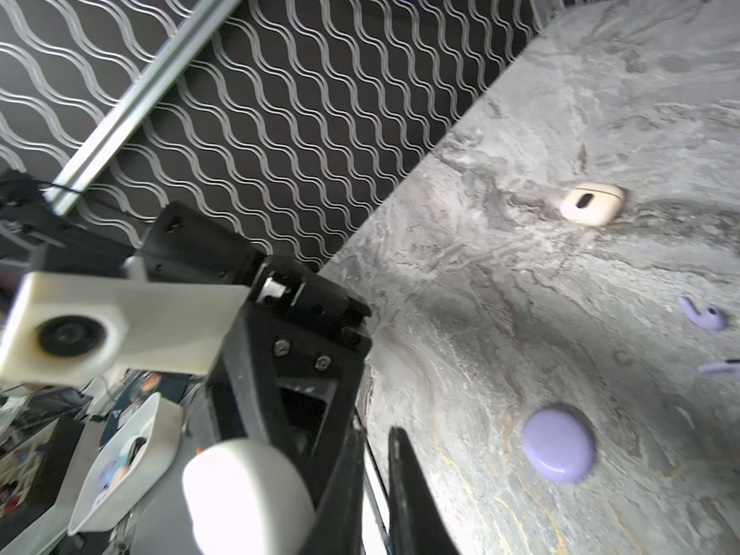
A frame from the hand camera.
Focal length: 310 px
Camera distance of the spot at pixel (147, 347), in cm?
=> Approx. 14.1 centimeters.
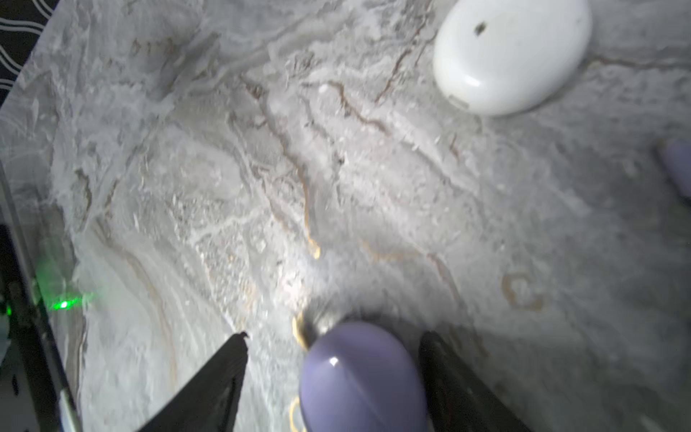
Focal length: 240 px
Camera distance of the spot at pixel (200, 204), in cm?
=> Approx. 15.1 centimeters.
